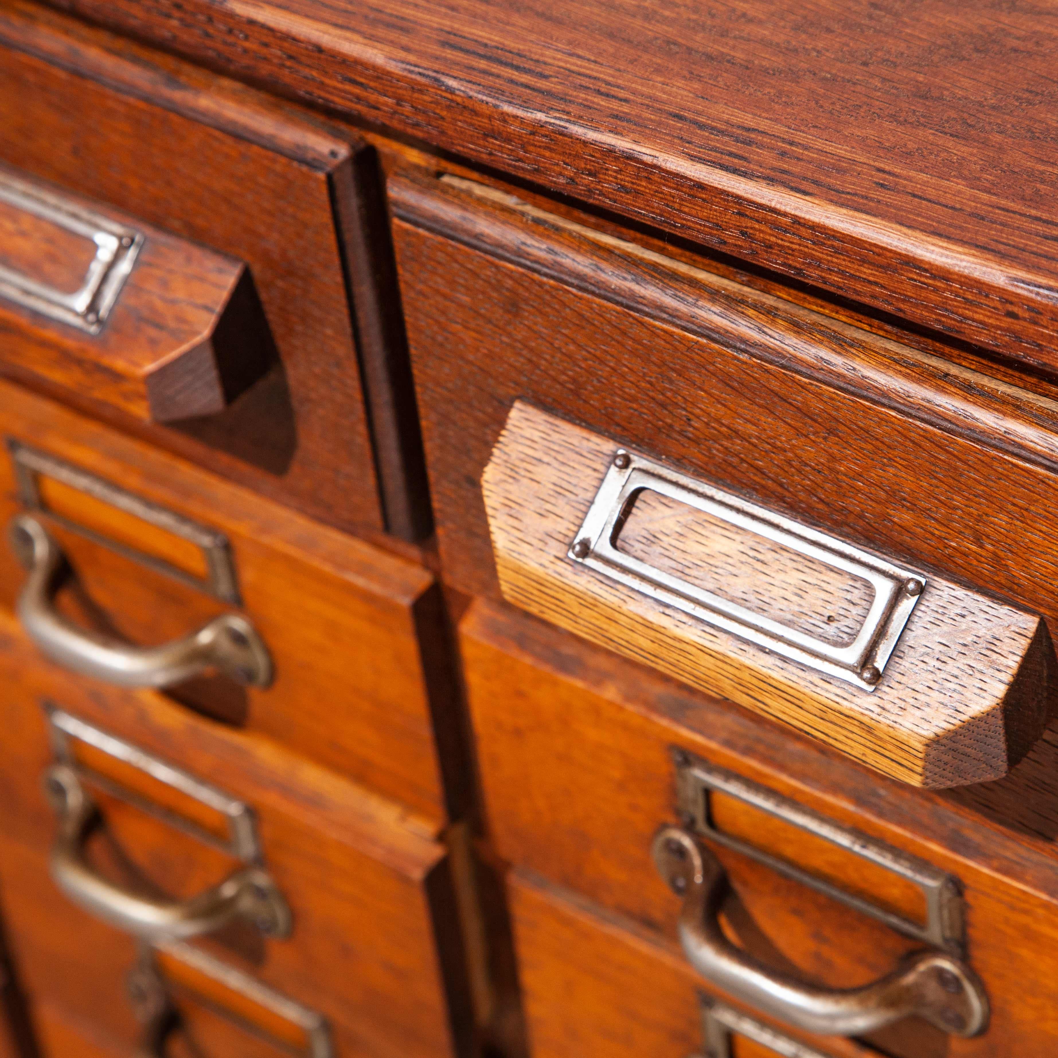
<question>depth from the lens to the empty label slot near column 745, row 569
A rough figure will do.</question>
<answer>~49 cm</answer>
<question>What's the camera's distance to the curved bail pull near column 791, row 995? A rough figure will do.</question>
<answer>~54 cm</answer>
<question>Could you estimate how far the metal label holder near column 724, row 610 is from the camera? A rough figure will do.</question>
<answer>~49 cm</answer>
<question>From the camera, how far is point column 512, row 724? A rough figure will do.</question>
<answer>~59 cm</answer>
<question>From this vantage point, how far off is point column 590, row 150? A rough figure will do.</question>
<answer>~47 cm</answer>
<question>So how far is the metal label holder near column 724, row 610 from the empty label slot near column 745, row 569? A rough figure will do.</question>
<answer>~1 cm</answer>
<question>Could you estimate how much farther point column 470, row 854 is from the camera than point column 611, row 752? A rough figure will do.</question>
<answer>~9 cm</answer>
